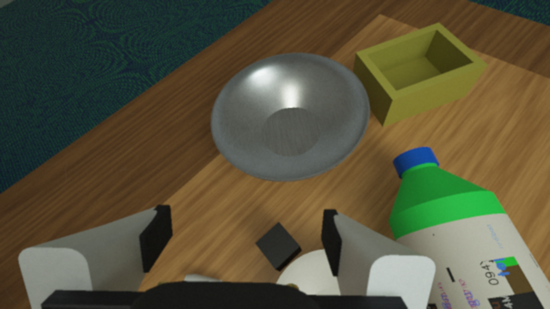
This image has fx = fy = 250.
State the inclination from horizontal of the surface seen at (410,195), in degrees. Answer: 59 deg
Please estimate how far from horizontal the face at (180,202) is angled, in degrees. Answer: 0 deg
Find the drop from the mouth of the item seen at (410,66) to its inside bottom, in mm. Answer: 34 mm
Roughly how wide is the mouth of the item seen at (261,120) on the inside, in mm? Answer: 147 mm
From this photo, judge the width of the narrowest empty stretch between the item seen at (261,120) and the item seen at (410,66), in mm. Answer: 14 mm
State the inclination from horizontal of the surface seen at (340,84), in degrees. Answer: 49 deg
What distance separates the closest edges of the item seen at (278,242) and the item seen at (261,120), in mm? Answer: 32 mm
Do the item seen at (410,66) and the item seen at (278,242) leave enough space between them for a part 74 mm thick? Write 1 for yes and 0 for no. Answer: 1
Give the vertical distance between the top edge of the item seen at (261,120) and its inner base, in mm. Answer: 39 mm
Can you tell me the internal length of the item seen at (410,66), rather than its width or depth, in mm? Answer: 76 mm
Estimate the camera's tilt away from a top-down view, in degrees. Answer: 30 deg
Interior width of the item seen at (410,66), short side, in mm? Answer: 54 mm
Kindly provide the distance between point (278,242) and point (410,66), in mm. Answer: 240 mm
